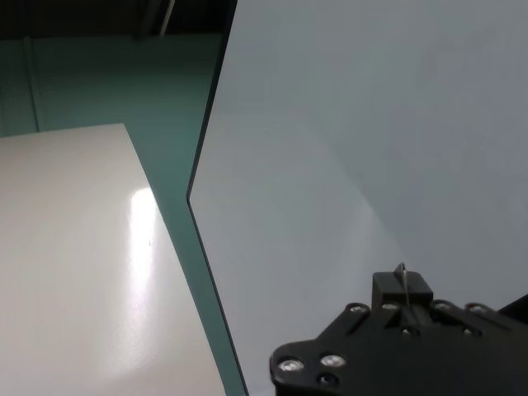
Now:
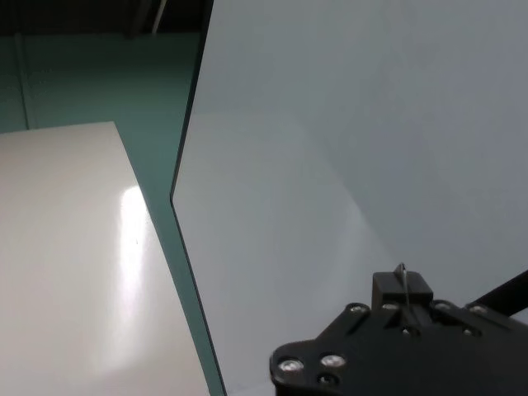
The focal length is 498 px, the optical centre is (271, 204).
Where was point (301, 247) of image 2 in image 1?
[334, 245]
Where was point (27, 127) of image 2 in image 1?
[37, 130]
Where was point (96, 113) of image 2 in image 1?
[106, 115]
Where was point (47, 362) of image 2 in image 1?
[62, 365]
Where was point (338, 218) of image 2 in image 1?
[376, 214]
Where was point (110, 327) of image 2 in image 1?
[124, 330]
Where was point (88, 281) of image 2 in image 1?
[102, 283]
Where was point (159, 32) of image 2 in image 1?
[168, 34]
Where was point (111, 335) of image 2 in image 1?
[126, 337]
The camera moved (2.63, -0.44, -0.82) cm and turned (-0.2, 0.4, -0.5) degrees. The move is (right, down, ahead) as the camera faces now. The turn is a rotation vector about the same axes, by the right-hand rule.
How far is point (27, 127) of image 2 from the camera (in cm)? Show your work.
In image 1: (37, 130)
Lens distortion: small
With the camera's turn undone = (37, 130) rotated by (0.2, -0.4, 0.5) degrees = (33, 126)
Shift in x = 33 - 27 = 6 px, too small to triangulate
Estimated depth ≈ 177.4 cm
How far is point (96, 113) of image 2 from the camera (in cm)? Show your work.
In image 1: (106, 115)
Lens distortion: small
With the camera's turn undone = (106, 115) rotated by (0.2, -0.4, 0.5) degrees = (103, 112)
Shift in x = 103 - 96 = 7 px, too small to triangulate
Estimated depth ≈ 191.2 cm
